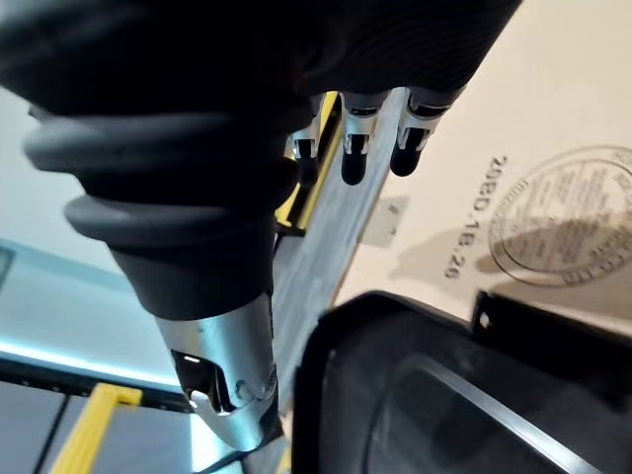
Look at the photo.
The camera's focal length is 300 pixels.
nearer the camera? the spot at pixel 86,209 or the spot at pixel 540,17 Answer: The spot at pixel 86,209
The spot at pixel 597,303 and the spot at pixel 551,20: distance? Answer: ~14.7cm
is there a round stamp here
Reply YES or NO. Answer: YES
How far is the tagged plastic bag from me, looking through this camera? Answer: I can't answer that: there isn't a tagged plastic bag in the photo.
